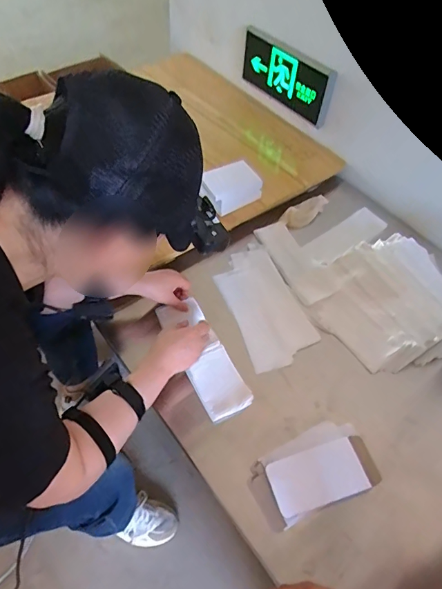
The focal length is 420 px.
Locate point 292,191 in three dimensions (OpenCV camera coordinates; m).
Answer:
(0.189, -0.274, 1.117)

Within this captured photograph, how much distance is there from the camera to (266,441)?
75.4 centimetres

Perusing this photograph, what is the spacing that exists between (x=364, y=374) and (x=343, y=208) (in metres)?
0.51

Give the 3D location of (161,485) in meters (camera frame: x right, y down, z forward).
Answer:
(-0.152, 0.486, 1.073)

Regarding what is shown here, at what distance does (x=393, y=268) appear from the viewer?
0.93 m

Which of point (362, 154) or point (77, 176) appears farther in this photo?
point (362, 154)

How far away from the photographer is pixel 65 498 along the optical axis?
1.932 ft

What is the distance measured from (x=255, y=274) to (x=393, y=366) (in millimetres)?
353

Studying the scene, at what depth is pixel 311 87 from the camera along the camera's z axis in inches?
45.68

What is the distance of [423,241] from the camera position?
43.33 inches

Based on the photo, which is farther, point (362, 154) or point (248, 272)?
point (362, 154)

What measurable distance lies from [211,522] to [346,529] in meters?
0.48

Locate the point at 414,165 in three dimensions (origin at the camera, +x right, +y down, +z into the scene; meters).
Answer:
(0.508, -0.338, 1.105)

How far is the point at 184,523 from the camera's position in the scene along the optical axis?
1050 mm

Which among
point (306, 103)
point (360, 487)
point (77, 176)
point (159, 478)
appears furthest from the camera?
point (306, 103)

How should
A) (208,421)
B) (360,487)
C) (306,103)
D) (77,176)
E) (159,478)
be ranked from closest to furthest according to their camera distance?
1. (77,176)
2. (360,487)
3. (208,421)
4. (159,478)
5. (306,103)

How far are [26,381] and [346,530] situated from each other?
0.54m

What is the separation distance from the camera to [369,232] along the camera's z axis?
1095 millimetres

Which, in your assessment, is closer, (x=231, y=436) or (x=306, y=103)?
(x=231, y=436)

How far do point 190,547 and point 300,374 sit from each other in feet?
1.79

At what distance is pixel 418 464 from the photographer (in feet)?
2.38

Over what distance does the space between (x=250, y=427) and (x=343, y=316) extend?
0.32m

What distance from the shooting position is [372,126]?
1128 millimetres
